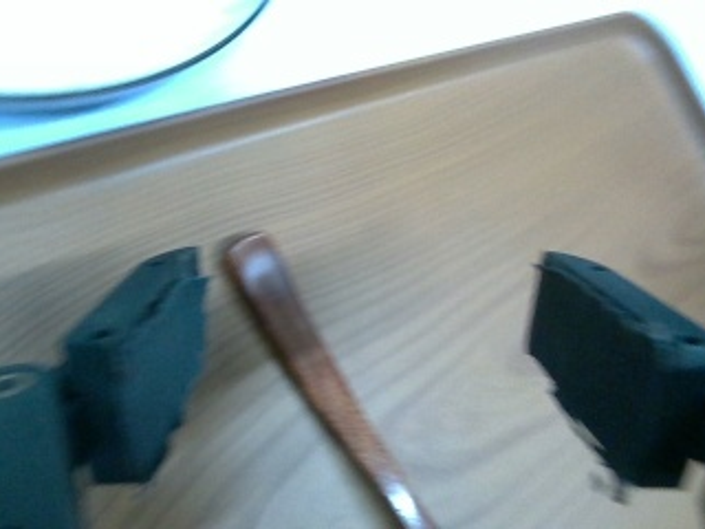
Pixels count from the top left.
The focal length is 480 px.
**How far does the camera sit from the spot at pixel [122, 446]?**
0.066 meters.

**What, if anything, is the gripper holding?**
Nothing, its jaws are open.

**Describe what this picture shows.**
A slightly blurry close view shows a slender, shiny brown utensil-like object lying on a wood-grain tray between two dark gripper fingers, with part of a round, pale, dark-rimmed object at the top left.

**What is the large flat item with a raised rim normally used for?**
It is normally used for carrying or serving food, drinks and dishes.

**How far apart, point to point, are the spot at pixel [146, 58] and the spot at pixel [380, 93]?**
0.085 meters.

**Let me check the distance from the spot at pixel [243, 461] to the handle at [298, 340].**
0.037 meters.

